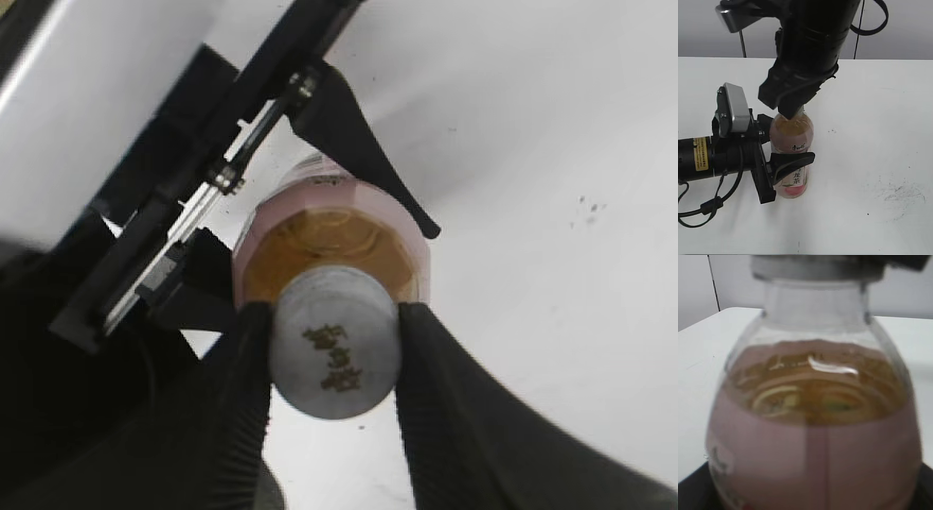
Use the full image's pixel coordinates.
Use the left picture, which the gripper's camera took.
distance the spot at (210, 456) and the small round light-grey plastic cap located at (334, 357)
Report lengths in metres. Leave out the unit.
0.047

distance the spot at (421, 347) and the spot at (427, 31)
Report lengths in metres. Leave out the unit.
0.258

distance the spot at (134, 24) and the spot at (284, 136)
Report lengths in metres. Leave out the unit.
0.230

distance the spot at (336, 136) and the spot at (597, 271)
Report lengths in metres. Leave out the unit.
0.237

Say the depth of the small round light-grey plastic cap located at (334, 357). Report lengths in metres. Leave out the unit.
0.110

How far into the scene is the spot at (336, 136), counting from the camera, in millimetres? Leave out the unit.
170

